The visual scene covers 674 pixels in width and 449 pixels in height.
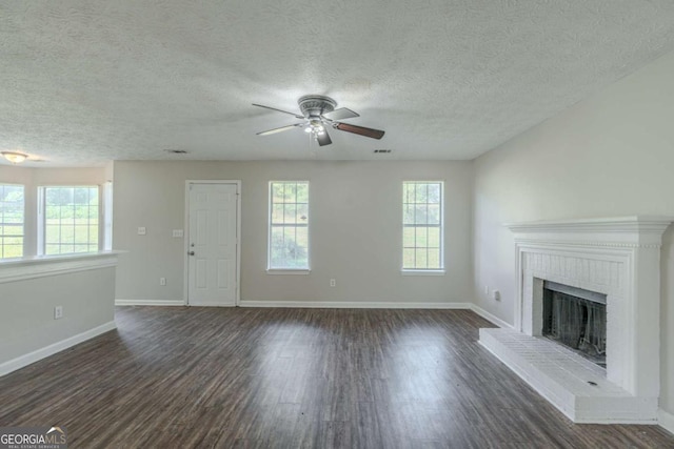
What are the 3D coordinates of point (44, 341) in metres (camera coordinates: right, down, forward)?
(-3.01, 1.21, 3.15)

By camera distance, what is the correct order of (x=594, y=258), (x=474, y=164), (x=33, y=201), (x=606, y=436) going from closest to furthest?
(x=606, y=436) < (x=594, y=258) < (x=474, y=164) < (x=33, y=201)

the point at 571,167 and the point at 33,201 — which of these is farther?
the point at 33,201

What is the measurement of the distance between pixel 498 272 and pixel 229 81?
4096 millimetres

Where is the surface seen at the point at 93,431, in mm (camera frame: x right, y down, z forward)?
(-1589, 1352, 1988)

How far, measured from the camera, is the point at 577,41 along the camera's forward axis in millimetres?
1922

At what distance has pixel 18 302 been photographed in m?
2.91

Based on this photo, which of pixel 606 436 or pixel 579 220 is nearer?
pixel 606 436

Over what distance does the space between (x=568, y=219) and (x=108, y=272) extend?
5349 mm

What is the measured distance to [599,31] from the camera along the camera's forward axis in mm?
1824

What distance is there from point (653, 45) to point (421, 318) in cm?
378

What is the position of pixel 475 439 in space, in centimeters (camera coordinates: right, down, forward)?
(88, 137, 195)

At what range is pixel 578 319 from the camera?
293 cm

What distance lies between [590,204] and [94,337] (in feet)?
18.1

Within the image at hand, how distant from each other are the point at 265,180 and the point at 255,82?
2926mm

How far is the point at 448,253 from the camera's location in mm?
5219

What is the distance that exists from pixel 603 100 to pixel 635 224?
1.18 meters

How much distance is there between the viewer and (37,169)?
6164mm

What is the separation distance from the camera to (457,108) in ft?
9.89

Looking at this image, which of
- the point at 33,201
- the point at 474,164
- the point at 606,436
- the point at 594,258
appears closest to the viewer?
the point at 606,436

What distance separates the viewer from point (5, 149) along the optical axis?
4.65m

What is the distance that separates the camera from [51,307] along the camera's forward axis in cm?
323
